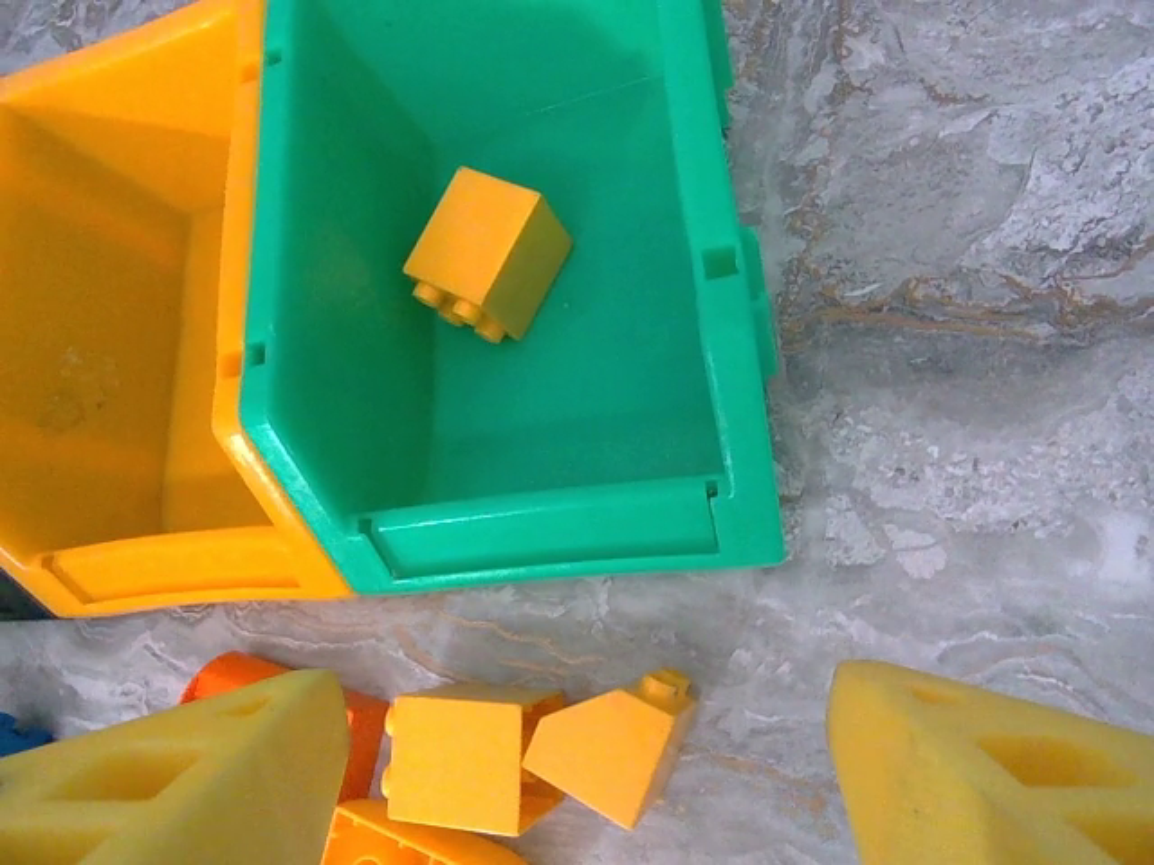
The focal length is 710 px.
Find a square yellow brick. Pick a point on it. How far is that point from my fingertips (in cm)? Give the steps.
Where the fingertips would meet: at (587, 699), depth ~ 9.3 cm
Square yellow brick: at (460, 759), depth ~ 18.3 cm
Ahead = object depth - fingertip depth = 18.3 - 9.3 = 9.0 cm
Right of the fingertips ~ -3.2 cm
Down from the fingertips ~ 5.0 cm
Distance = sqrt(ahead**2 + right**2 + down**2) = sqrt(9.0**2 + (-3.2)**2 + 5.0**2) = 10.8 cm
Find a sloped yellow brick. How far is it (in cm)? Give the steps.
Position in the image: (613, 746)
Edge pixels: (573, 797), (646, 676)
Span in pixels = sqrt((646 - 573)**2 + (797 - 676)**2) = 141 px
Physical span ~ 3.4 cm
Depth = focal length * physical span / span in pixels = 710 * 3.4 / 141 = 17.1 cm
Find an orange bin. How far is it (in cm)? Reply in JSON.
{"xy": [109, 325], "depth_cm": 26.0}
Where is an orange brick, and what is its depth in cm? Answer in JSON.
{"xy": [370, 723], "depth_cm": 22.0}
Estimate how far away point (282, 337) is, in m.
0.17
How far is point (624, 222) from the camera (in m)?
0.23
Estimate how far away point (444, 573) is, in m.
0.19
